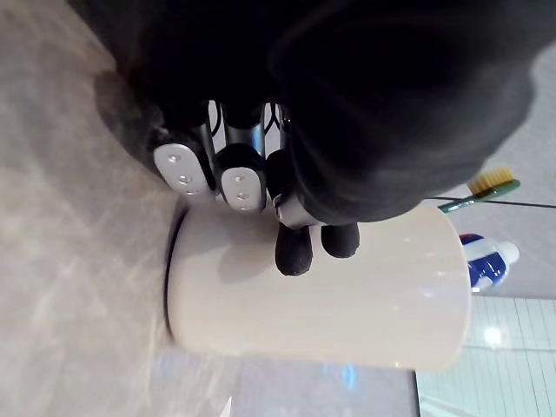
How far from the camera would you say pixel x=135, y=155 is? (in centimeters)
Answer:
8.9 cm
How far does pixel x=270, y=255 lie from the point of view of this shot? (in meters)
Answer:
0.129 m
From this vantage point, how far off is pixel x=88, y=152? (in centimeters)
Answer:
7.3 cm
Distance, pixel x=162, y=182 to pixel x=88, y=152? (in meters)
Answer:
0.034 m
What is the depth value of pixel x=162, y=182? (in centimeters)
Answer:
10.7 cm
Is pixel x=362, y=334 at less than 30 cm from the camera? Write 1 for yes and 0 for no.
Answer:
1
